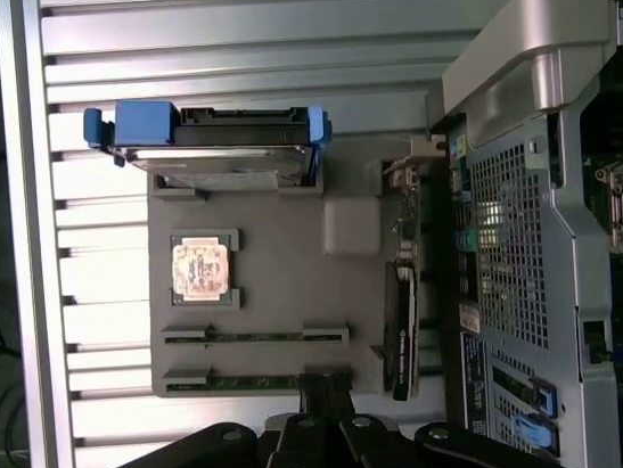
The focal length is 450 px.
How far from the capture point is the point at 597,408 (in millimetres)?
206

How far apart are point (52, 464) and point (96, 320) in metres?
0.127

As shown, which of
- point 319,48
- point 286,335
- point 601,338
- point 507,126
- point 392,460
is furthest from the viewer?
point 319,48

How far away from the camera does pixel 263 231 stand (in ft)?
1.192

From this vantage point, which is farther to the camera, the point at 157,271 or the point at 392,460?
the point at 157,271

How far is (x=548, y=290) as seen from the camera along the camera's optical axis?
0.230 metres

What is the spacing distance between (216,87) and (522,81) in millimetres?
237

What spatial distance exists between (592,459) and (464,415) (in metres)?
0.157

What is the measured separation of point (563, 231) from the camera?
0.214 metres

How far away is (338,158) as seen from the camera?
370 millimetres

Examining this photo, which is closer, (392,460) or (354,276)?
(392,460)

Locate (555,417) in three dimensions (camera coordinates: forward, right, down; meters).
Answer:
(0.226, 0.125, 0.094)

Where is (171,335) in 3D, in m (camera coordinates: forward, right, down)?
(0.339, -0.107, 0.078)

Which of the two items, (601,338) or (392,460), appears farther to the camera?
(601,338)

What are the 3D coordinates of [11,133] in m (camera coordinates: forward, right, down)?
(0.367, -0.248, -0.083)

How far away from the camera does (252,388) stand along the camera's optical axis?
13.45 inches

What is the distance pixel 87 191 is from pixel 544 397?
35.8cm

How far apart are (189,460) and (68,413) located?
0.347 meters

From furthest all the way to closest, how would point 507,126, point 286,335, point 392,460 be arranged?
point 286,335
point 507,126
point 392,460

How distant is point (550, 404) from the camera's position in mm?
227

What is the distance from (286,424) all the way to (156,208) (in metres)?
0.292

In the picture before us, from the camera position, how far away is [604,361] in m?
0.206

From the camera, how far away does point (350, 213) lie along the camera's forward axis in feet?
0.753
